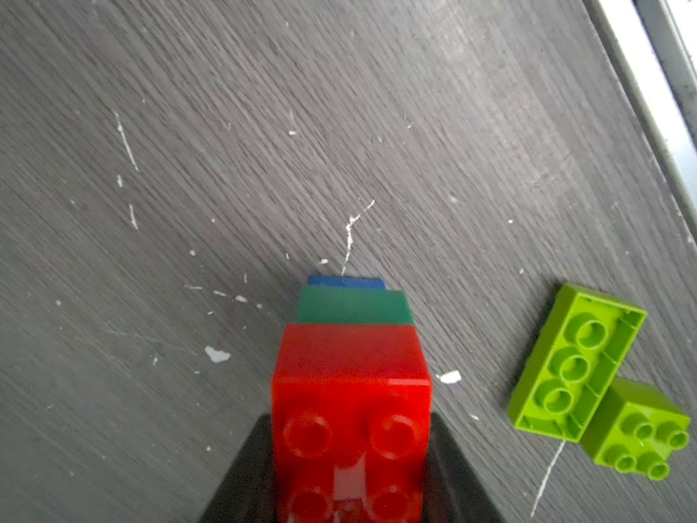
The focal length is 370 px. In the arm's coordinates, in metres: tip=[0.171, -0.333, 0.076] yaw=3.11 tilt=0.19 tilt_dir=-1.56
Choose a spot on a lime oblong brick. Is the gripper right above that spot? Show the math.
Lime oblong brick: pixel (573, 362)
Spot straight below the gripper: (342, 436)
Gap right in the image: about 0.102 m
Gap up in the image: about -0.023 m (measured in the arm's xy plane; from this camera angle, the point appears above the landing spot)
Image right, in the arm's axes = (cos(yaw), sin(yaw)) = (cos(3.11), sin(3.11)) = (-1.000, 0.032)
Image up, in the arm's axes = (-sin(yaw), cos(yaw)) = (-0.032, -1.000)
Move = gap right * image right + gap up * image up = 0.102 * (-1.000, 0.032) + (-0.023) * (-0.032, -1.000) = (-0.101, 0.026) m
New position = tip + move = (0.171, -0.333) + (-0.101, 0.026) = (0.070, -0.307) m
Distance to move = sqrt((-0.101)^2 + 0.026^2) = 0.104 m
Lined up (within 0.02 m)? 0.104 >= 0.02, so no
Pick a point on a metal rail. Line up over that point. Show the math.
Metal rail: pixel (692, 152)
Spot straight below the gripper: (342, 436)
Gap right in the image: about 0.138 m
Gap up in the image: about 0.061 m
Image right, in the arm's axes = (cos(yaw), sin(yaw)) = (cos(3.11), sin(3.11)) = (-1.000, 0.032)
Image up, in the arm's axes = (-sin(yaw), cos(yaw)) = (-0.032, -1.000)
Move = gap right * image right + gap up * image up = 0.138 * (-1.000, 0.032) + 0.061 * (-0.032, -1.000) = (-0.140, -0.057) m
New position = tip + move = (0.171, -0.333) + (-0.140, -0.057) = (0.031, -0.390) m
Distance to move = sqrt((-0.140)^2 + (-0.057)^2) = 0.151 m
Lined up before the move (within 0.02 m)? 0.151 >= 0.02, so no
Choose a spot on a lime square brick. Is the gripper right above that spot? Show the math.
Lime square brick: pixel (639, 431)
Spot straight below the gripper: (342, 436)
Gap right in the image: about 0.126 m
Gap up in the image: about -0.046 m
Image right, in the arm's axes = (cos(yaw), sin(yaw)) = (cos(3.11), sin(3.11)) = (-1.000, 0.032)
Image up, in the arm's axes = (-sin(yaw), cos(yaw)) = (-0.032, -1.000)
Move = gap right * image right + gap up * image up = 0.126 * (-1.000, 0.032) + (-0.046) * (-0.032, -1.000) = (-0.125, 0.050) m
New position = tip + move = (0.171, -0.333) + (-0.125, 0.050) = (0.046, -0.283) m
Distance to move = sqrt((-0.125)^2 + 0.050^2) = 0.135 m
Lined up (within 0.02 m)? 0.135 >= 0.02, so no
